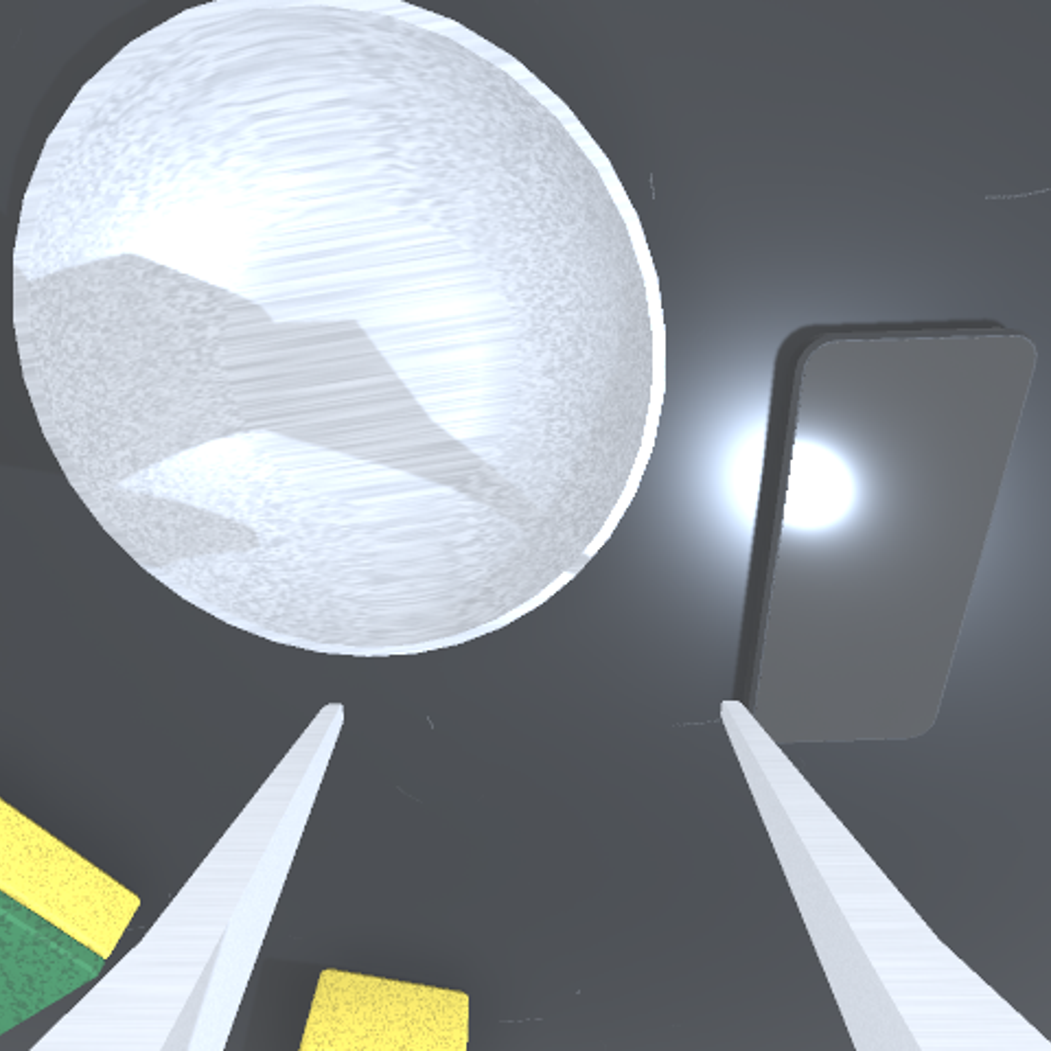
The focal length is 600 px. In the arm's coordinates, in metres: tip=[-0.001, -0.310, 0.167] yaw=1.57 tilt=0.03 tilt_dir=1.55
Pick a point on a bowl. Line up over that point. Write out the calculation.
Bowl: at (338, 322)
Going straight down, the gripper lands at: (521, 565)
Offset right in the picture ≈ -0.050 m
Offset up in the picture ≈ 0.079 m
Picture right, in the arm's axes = (cos(yaw), sin(yaw)) = (cos(1.57), sin(1.57)) = (0.001, 1.000)
Picture up, in the arm's axes = (-sin(yaw), cos(yaw)) = (-1.000, 0.001)
Move = offset right × picture right + offset up × picture up = -0.050 × (0.001, 1.000) + 0.079 × (-1.000, 0.001) = (-0.079, -0.050) m
Goal = tip + move = (-0.001, -0.310) + (-0.079, -0.050) = (-0.080, -0.360) m
Distance to move = √((-0.079)² + (-0.050)²) = 0.093 m
Lined up before moving (within 0.02 m)? 0.093 ≥ 0.02, so no
